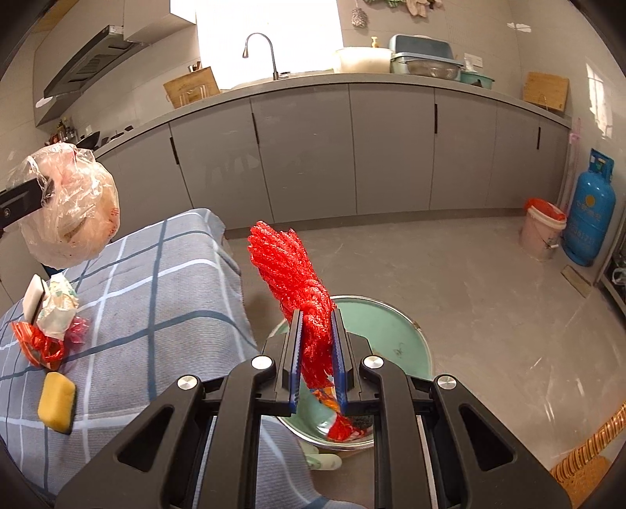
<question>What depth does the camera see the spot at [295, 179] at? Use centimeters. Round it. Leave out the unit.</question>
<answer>109</answer>
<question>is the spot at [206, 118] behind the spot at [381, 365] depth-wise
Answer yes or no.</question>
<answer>yes</answer>
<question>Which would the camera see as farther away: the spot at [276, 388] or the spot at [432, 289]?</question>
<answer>spot at [432, 289]</answer>
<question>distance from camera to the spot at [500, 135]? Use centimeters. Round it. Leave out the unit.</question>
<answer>88</answer>
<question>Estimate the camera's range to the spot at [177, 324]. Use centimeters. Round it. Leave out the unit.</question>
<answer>22</answer>
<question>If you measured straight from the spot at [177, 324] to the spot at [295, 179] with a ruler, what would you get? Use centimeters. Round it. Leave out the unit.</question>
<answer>98</answer>
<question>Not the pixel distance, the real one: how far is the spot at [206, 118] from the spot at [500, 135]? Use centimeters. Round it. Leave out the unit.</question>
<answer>150</answer>
